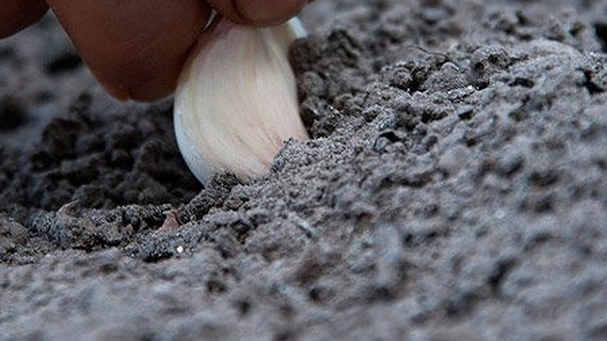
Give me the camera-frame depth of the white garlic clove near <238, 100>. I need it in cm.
Approximately 24.8 centimeters.

